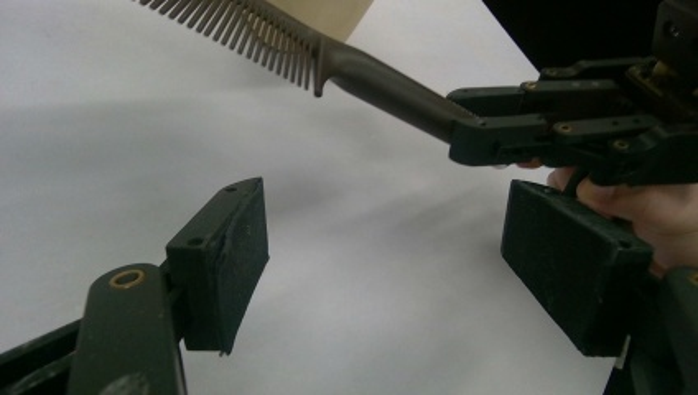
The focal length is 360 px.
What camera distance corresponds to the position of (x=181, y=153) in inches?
7.31

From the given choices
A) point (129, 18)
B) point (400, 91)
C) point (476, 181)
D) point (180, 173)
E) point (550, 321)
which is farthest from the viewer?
point (476, 181)

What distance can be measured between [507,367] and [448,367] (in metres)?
0.051

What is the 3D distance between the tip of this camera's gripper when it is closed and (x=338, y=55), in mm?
71

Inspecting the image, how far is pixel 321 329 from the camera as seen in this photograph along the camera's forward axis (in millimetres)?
178

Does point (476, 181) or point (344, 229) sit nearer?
point (344, 229)

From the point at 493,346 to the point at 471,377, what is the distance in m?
0.030

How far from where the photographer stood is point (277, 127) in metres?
0.229

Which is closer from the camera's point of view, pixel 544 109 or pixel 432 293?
pixel 544 109

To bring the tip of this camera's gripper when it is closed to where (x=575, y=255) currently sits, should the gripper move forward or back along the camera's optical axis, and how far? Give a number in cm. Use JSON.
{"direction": "back", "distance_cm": 3.4}

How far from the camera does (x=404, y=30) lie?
382 millimetres

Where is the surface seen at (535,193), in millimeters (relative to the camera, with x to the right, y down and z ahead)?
(47, -1, 90)

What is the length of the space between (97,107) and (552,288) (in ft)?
0.675

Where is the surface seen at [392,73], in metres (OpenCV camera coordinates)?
(0.019, -0.055, 0.157)

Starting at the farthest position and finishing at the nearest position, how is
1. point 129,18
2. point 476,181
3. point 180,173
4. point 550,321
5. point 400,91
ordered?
point 476,181 > point 550,321 > point 129,18 > point 180,173 > point 400,91

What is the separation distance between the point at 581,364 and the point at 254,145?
0.282 meters

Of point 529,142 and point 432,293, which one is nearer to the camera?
point 529,142

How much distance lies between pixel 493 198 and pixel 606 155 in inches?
6.24

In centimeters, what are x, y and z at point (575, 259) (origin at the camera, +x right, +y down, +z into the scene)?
(5.0, 1.3, 7.8)

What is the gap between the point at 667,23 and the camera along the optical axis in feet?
0.573

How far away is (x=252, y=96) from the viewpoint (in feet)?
0.757

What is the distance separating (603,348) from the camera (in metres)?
0.074

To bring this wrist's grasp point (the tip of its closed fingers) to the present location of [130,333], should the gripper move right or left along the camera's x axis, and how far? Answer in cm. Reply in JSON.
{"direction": "left", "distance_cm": 4.2}

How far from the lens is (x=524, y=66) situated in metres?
0.503

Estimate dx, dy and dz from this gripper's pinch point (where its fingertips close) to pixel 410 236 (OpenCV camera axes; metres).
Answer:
(0.031, 0.024, 0.128)

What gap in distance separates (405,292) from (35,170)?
0.628ft

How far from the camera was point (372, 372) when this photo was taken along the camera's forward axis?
18.0cm
